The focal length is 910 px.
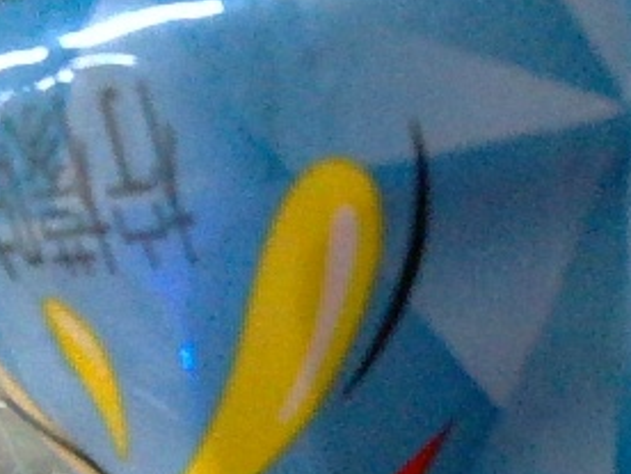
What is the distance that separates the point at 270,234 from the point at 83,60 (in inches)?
0.53

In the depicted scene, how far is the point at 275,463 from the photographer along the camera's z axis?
5.7cm

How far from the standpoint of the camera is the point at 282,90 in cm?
5.0

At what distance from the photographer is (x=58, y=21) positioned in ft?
0.17

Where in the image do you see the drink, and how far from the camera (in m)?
[385, 275], 0.054 m

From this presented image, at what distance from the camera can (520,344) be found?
0.06 m

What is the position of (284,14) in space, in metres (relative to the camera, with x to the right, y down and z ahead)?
(-0.002, -0.012, 0.049)

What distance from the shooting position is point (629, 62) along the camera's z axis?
0.05 meters

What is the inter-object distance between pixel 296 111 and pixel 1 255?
20mm

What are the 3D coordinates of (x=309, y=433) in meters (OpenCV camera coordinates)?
(0.000, 0.012, 0.056)

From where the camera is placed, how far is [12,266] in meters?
0.06

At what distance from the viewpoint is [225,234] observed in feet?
0.17

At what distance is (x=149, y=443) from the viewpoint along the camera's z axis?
0.06 m
